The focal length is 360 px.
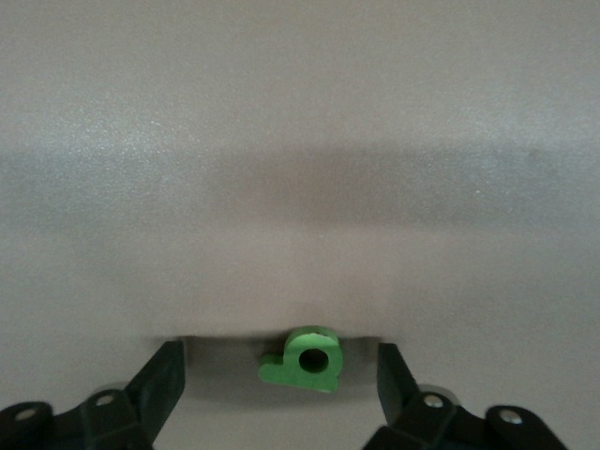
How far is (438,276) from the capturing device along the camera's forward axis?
0.145 m

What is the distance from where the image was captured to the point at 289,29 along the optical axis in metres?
0.131

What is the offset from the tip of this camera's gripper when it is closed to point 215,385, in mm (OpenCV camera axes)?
(-27, 4, -11)

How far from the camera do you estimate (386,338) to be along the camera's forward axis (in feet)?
0.491

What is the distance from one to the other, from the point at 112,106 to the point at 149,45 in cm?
2.6

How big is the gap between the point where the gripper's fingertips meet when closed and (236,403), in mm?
24

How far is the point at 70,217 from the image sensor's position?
142mm

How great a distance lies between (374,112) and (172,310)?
11.2 centimetres

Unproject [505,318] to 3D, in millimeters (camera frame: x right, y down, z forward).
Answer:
(83, 37, 148)

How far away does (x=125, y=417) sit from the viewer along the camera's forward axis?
0.317 ft

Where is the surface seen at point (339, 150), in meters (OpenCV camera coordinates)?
(0.014, -0.030, 0.138)

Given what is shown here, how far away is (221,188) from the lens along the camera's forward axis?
14.0cm

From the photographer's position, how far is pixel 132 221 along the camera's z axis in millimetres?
142

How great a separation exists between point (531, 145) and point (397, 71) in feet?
0.192

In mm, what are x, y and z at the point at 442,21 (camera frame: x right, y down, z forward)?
(50, -75, 131)

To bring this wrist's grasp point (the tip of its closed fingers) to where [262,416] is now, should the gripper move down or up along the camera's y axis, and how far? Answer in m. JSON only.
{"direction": "down", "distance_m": 0.019}

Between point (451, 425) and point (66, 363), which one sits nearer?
point (451, 425)

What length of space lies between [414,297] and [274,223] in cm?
6.4

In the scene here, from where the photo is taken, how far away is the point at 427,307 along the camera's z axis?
14.7 centimetres

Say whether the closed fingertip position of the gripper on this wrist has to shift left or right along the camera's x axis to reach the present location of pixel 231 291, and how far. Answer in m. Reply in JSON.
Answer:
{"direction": "left", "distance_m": 0.019}

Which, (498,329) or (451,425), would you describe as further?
(498,329)

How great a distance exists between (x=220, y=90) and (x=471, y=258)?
0.117 metres

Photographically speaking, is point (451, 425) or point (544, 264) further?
point (544, 264)

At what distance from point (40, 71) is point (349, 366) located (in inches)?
6.51

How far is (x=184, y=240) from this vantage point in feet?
0.471
